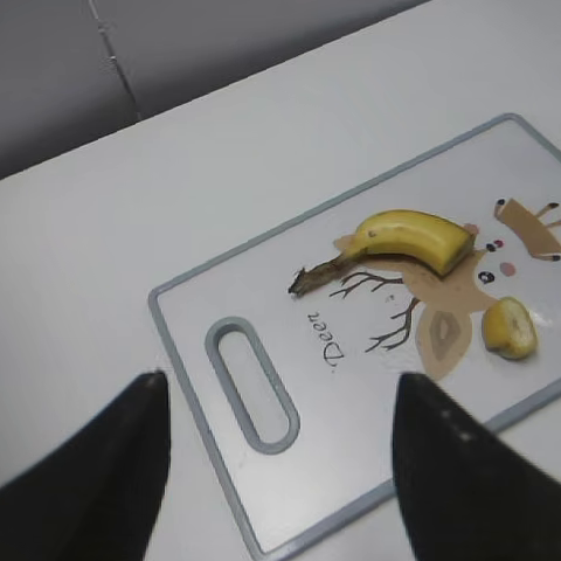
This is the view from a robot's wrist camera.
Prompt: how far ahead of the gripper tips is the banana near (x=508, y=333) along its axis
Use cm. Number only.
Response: 24.7

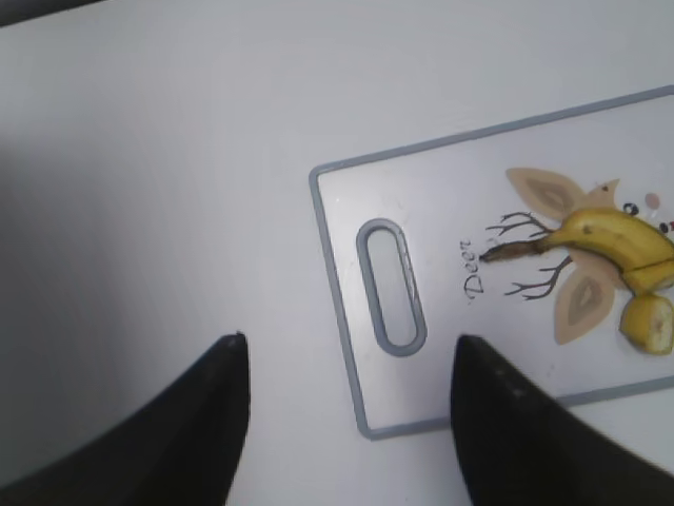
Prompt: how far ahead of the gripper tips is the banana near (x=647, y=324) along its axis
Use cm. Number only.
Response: 22.4

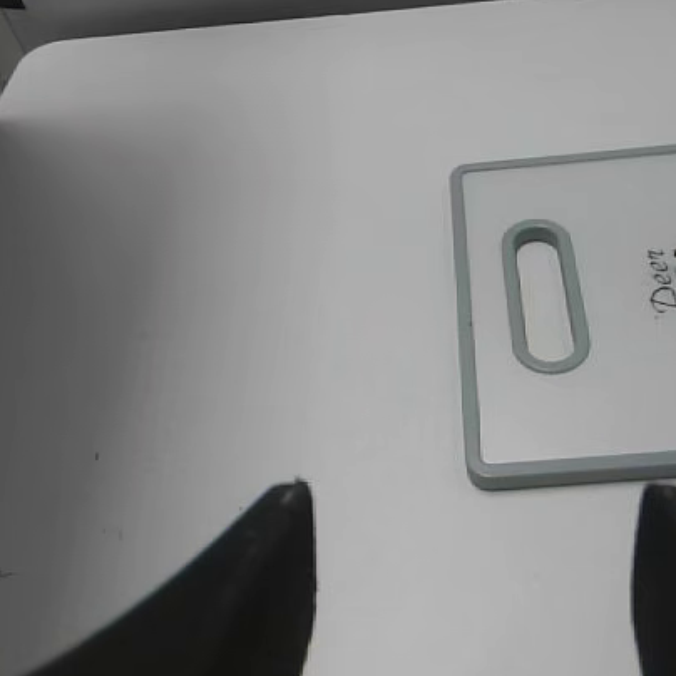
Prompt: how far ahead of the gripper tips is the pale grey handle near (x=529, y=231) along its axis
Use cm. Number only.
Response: 37.0

